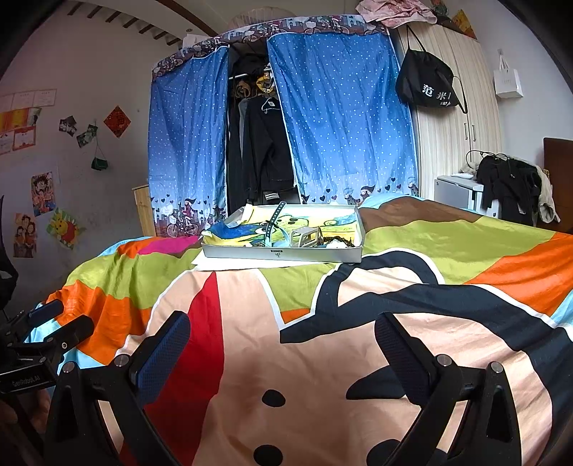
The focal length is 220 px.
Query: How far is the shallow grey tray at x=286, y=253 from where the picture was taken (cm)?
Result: 42.5 cm.
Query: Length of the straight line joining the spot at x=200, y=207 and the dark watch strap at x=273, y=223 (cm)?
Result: 84.7 cm.
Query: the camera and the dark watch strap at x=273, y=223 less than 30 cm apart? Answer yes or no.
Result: No.
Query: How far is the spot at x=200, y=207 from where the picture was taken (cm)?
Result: 128.1 cm.
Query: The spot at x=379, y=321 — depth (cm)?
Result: 9.9 cm.
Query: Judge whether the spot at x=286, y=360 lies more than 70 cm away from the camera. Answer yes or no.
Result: No.
